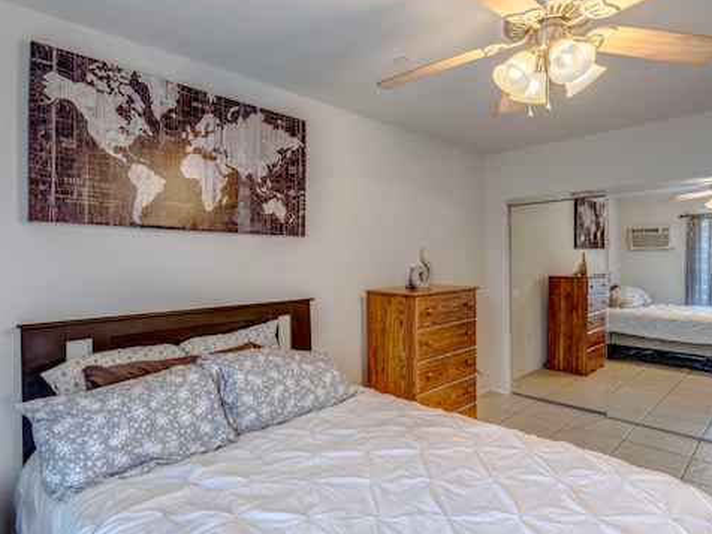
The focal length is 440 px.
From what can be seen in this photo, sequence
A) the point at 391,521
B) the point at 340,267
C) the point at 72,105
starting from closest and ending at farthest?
1. the point at 391,521
2. the point at 72,105
3. the point at 340,267

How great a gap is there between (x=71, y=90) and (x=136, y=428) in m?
1.51

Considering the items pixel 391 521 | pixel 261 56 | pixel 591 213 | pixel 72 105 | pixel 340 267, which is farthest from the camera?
pixel 591 213

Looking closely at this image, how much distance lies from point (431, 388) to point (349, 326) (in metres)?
0.72

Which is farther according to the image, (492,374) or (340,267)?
(492,374)

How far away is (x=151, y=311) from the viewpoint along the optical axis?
219cm

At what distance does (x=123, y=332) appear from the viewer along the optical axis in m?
2.02

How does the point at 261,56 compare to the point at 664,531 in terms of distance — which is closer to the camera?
the point at 664,531

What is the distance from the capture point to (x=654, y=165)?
3848mm

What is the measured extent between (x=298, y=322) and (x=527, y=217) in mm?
3042

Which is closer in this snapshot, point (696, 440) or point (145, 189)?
point (145, 189)

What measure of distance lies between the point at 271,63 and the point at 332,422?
1936mm

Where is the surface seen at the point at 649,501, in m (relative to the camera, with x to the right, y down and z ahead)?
(0.88, 0.71, 1.46)

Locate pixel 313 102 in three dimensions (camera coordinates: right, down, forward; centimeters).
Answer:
(-31, -115, 303)

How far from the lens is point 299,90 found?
284 cm

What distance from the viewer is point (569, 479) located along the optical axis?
62.4 inches

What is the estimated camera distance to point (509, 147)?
14.7 ft

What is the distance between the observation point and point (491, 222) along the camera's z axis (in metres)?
4.83

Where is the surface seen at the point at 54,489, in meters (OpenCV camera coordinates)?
(-1.02, 0.75, 1.40)

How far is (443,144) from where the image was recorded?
13.9 ft

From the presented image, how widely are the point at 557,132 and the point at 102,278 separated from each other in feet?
12.3

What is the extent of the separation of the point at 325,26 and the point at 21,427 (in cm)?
225

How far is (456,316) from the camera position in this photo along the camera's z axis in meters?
3.39
